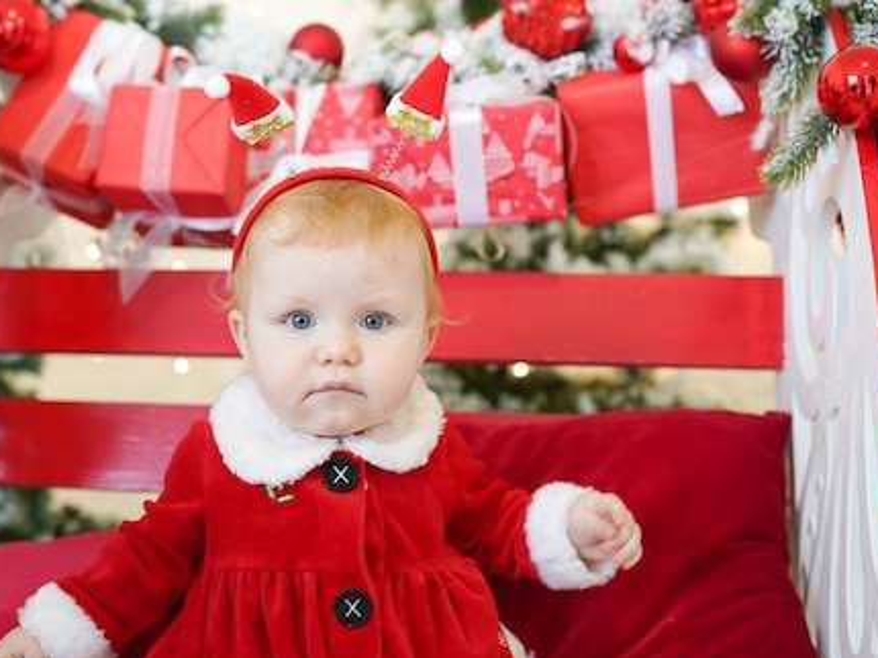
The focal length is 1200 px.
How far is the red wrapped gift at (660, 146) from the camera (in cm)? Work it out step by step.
Edges: (565, 154), (765, 154)
Real span ≈ 24.4 cm
Span in pixels = 765 - 565 = 200 px
Depth = focal length × real span / span in pixels = 1200 × 24.4 / 200 = 146.4 cm
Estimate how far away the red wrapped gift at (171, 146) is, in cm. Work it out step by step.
Edges: (99, 156), (247, 156)
Real span ≈ 18.4 cm
Span in pixels = 247 - 99 = 148 px
Depth = focal length × real span / span in pixels = 1200 × 18.4 / 148 = 149.2 cm
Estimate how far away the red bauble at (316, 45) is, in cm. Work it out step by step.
Edges: (292, 36), (343, 55)
Real span ≈ 7.2 cm
Span in pixels = √((343 - 292)² + (55 - 36)²) = 54 px
Depth = focal length × real span / span in pixels = 1200 × 7.2 / 54 = 160.0 cm
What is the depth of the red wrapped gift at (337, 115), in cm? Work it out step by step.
Edges: (289, 101), (383, 101)
Real span ≈ 11.8 cm
Span in pixels = 383 - 289 = 94 px
Depth = focal length × real span / span in pixels = 1200 × 11.8 / 94 = 150.6 cm
